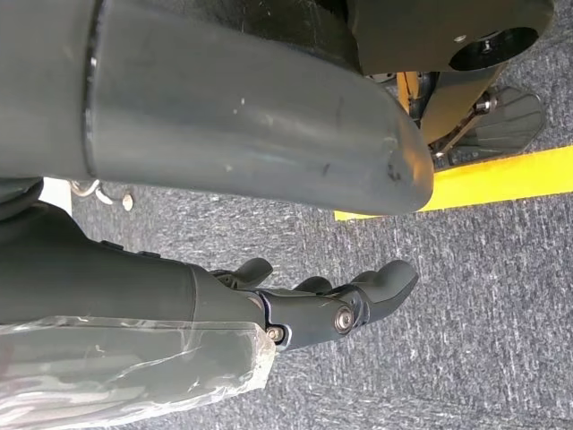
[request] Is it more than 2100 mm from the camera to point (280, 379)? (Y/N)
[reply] N.
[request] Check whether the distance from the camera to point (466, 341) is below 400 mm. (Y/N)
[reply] N.
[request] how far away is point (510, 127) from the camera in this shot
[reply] Around 561 mm.
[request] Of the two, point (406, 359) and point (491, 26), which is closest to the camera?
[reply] Point (491, 26).
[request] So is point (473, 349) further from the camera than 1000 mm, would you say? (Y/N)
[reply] N.
